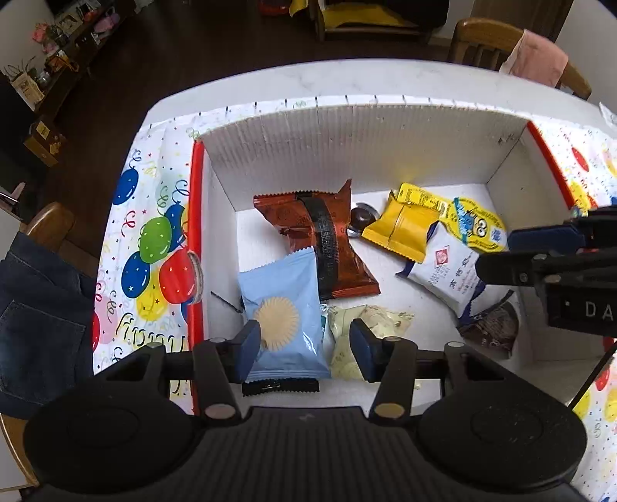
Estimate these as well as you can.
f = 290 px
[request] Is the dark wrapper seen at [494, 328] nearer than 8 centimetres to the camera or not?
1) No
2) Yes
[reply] 1
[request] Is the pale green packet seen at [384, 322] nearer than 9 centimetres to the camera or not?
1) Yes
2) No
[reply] 2
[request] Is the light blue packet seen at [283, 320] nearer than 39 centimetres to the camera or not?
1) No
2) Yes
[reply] 2
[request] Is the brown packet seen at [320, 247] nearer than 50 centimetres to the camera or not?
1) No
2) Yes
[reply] 2
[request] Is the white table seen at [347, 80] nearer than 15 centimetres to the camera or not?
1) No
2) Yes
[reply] 1
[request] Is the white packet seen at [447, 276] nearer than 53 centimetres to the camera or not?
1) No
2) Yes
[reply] 2
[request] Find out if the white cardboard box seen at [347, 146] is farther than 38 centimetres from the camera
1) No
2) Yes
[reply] 1
